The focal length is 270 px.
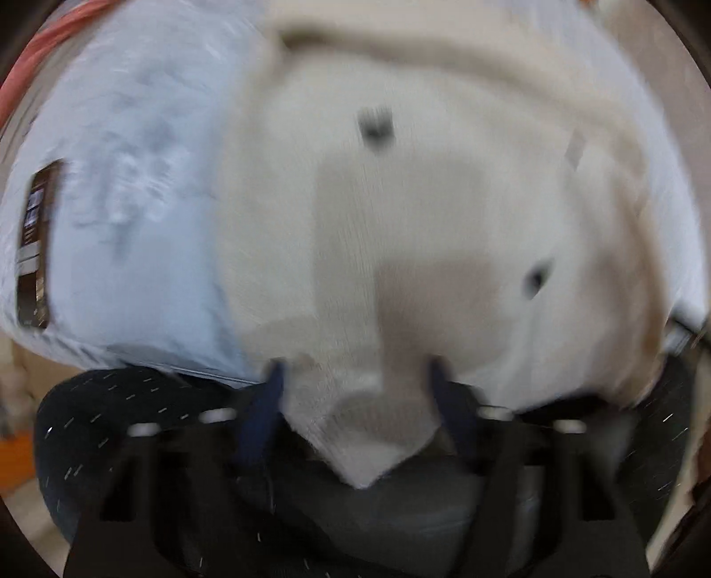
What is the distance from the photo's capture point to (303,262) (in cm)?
12.0

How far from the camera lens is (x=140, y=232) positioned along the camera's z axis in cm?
11.0

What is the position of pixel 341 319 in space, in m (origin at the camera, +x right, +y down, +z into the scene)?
(-0.006, 0.012, 0.121)

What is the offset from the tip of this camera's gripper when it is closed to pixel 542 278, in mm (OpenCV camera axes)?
(110, -43, 2)

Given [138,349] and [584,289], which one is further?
[584,289]

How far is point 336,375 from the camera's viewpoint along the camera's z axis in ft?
0.397

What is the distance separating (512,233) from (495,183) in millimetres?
30

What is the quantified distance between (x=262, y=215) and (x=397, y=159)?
7.1 cm

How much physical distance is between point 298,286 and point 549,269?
0.466 feet

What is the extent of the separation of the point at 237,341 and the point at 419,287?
88 millimetres

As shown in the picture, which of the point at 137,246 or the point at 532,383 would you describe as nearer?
the point at 137,246

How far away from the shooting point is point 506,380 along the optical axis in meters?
0.130

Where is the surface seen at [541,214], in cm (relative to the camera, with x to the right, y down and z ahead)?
(11.4, -4.6, 13.4)

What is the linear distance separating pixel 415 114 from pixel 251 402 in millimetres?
159

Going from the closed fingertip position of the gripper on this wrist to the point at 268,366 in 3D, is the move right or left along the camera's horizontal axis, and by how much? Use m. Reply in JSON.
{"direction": "left", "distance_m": 0.037}

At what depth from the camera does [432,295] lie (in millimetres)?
125

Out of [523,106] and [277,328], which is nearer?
[277,328]

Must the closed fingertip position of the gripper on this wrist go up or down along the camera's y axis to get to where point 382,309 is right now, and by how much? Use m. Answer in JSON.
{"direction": "up", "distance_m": 0.027}

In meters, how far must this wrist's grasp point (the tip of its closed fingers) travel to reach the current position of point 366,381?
0.012

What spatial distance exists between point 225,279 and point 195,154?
0.235ft

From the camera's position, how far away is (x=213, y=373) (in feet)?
0.385

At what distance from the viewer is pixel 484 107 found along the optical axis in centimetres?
13.4

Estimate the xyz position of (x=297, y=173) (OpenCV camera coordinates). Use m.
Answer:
(-0.027, -0.056, 0.120)

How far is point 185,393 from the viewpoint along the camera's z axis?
0.373 ft

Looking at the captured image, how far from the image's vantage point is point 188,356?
4.45 inches
